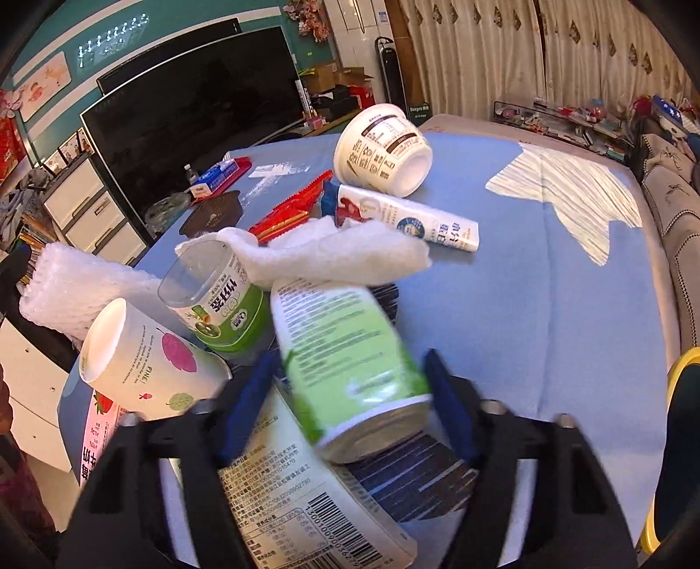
Query: I'd like to know which is nearer the camera: the green-and-white cylindrical can located at (346, 355) or the blue-clothed bench located at (525, 307).
Result: The green-and-white cylindrical can
Query: At what distance from the camera does point (463, 239) appear?
Result: 175mm
Query: Check if point (173, 188) is closer to camera than point (320, 381).
Result: No
Query: What's the distance from my viewpoint to point (348, 230)?
Result: 130mm
Query: Which of these two is further from the camera: point (370, 406), point (170, 156)?
Result: Point (170, 156)
